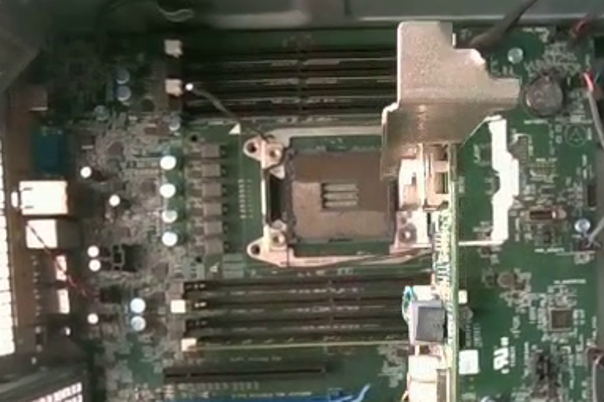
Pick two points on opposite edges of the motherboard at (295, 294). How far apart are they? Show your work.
Actual size: about 28.3 cm
Edge pixels: (87, 307), (594, 276)
Apparent size = sqrt((594 - 87)^2 + (307 - 276)^2) = 508 px
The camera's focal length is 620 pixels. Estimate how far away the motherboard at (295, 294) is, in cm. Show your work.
Depth = focal length * actual size / apparent size = 620 * 28.3 / 508 = 34.5 cm
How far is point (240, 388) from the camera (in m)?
0.35
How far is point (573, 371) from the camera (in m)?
0.35
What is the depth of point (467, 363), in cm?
35.1
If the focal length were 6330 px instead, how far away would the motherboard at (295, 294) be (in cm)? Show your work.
Depth = focal length * actual size / apparent size = 6330 * 28.3 / 508 = 352.6 cm
